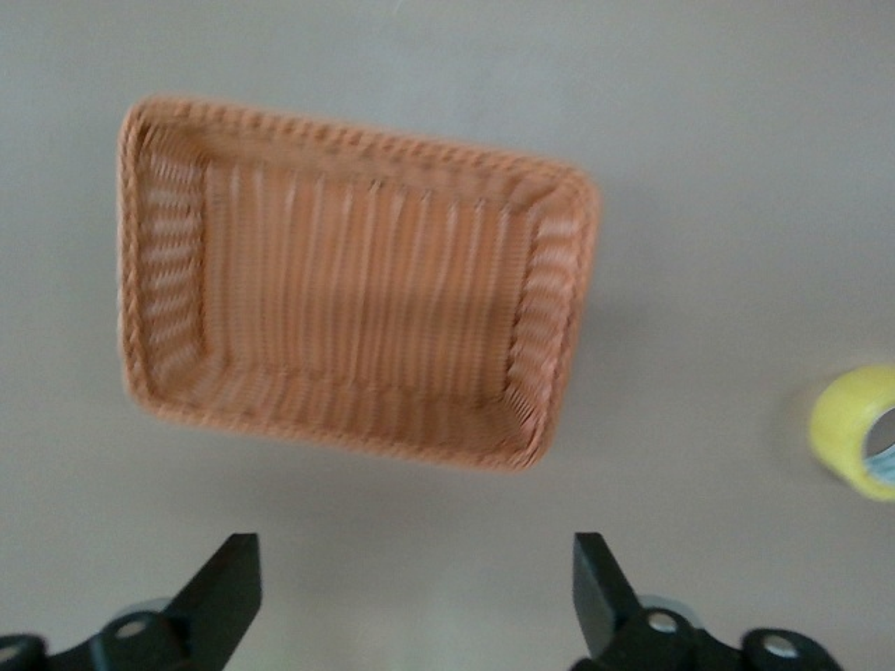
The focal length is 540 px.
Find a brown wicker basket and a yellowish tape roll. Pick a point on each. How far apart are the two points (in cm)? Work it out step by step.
Brown wicker basket: at (355, 287), depth ≈ 46.1 cm
Yellowish tape roll: at (853, 418), depth ≈ 45.4 cm
Gap across the image ≈ 43.6 cm
Depth gap = 46.1 - 45.4 = 0.7 cm
Straight-line distance = √(gap across the image² + depth gap²) = √(43.6² + 0.7²) = 43.6 cm
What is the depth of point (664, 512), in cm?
52.2
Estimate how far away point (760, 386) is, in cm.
48.9
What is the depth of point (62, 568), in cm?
54.0
